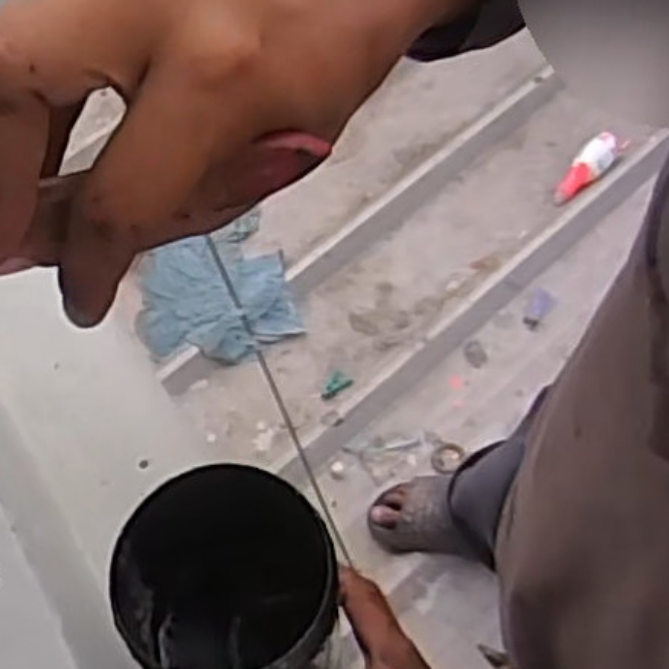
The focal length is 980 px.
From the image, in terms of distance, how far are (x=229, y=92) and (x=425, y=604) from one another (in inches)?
52.18

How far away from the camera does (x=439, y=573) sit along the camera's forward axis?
4.841 feet

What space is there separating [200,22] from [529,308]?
5.017 ft

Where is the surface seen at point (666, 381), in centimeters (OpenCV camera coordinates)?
(11.5, 1.6, 34.5)

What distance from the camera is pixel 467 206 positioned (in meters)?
1.875

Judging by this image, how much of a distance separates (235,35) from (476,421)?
1.425m

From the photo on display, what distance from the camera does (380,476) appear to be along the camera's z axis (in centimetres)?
156.0

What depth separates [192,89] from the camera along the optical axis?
221mm

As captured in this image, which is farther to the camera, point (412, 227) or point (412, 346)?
point (412, 227)

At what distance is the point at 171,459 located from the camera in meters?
1.563

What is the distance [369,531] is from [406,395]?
245 millimetres

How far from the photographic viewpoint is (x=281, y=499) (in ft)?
1.301

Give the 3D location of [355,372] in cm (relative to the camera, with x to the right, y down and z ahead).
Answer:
(3.5, 6.4, 166.0)

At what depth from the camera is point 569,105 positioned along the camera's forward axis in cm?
186.8

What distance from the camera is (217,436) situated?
161.7 centimetres

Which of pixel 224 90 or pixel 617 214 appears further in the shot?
pixel 617 214

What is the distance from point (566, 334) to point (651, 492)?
1.341 m

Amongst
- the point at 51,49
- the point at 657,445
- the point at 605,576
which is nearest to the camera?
the point at 51,49

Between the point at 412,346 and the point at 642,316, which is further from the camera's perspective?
the point at 412,346

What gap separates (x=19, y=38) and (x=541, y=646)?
37.7 centimetres

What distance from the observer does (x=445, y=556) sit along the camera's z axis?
1.484m

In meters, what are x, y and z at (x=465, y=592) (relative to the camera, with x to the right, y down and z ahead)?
(0.192, 0.378, 1.464)

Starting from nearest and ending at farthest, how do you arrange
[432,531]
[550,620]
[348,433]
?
[550,620] → [432,531] → [348,433]
